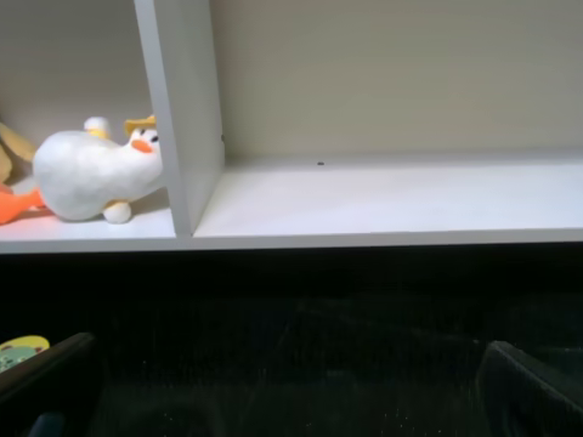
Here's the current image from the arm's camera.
- You're trying to reach the divider seen at (x=182, y=115). Move left or right?
= left
- How far should the end effector advance along its axis to be level with the divider seen at (x=182, y=115) (inches)? Digits only.
= 9
